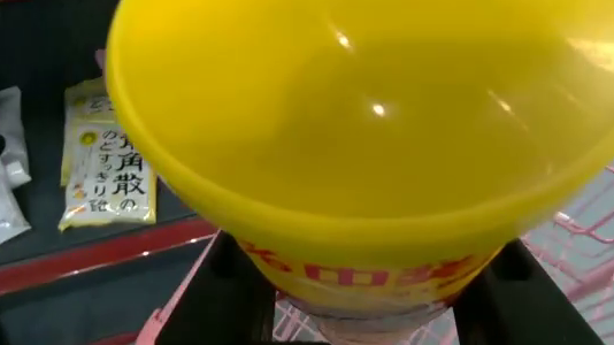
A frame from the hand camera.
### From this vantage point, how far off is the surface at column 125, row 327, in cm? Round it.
About 88 centimeters.

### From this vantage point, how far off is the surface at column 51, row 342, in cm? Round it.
About 87 centimeters.

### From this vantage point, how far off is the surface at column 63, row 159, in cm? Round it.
About 59 centimeters.

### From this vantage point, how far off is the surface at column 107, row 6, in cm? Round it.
About 56 centimeters.

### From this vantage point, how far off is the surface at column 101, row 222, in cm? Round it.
About 54 centimeters.

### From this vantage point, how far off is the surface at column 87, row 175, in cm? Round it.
About 56 centimeters.

